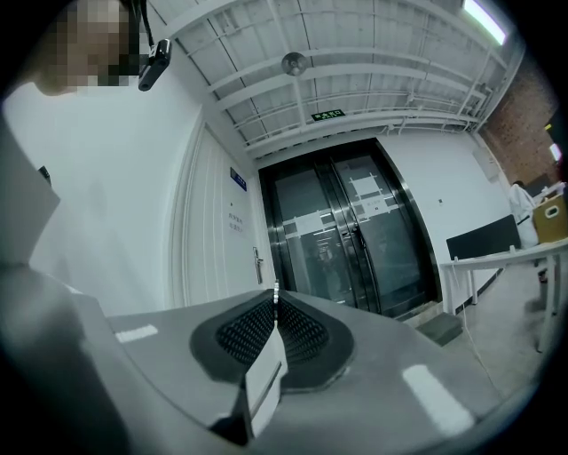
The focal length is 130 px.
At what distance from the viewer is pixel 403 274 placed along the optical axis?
116.0 centimetres

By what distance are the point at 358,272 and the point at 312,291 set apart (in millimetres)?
541

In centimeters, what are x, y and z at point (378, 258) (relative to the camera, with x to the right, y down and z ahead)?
(106.4, 38.3, 128.0)

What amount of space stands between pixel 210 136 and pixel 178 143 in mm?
462

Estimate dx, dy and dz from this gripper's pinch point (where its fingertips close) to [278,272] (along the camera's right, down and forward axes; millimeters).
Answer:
(-44, 489, 1332)

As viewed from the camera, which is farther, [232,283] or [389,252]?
[389,252]

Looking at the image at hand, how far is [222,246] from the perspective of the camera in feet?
2.492

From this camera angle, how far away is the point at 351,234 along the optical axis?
1427 millimetres

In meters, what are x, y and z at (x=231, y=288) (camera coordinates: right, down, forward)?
(-0.305, 0.382, 0.718)

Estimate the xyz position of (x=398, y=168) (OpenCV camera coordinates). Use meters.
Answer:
(1.508, -0.724, 1.358)

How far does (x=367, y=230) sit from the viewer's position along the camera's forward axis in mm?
1393

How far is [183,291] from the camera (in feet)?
1.303

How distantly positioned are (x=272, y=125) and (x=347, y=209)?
139.2cm

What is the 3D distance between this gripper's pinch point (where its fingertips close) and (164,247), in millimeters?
486

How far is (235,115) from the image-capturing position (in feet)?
4.068

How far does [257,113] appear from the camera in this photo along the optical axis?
1.273 metres

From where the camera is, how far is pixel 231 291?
70.6cm

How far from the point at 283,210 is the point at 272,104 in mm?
1279

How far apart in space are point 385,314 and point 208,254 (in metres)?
1.785

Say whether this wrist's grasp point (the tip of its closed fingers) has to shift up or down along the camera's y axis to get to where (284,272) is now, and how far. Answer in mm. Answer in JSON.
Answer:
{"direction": "down", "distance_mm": 516}

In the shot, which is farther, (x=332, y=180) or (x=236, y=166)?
(x=332, y=180)

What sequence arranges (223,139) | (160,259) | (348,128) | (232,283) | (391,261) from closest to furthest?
(160,259) < (232,283) < (223,139) < (391,261) < (348,128)

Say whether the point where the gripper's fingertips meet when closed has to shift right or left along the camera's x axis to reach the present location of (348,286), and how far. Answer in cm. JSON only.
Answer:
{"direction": "right", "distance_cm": 72.2}

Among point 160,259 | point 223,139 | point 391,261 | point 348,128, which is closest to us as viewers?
point 160,259

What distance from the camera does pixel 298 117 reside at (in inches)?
54.37

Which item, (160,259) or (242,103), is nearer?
(160,259)

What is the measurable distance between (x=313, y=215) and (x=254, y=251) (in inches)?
33.51
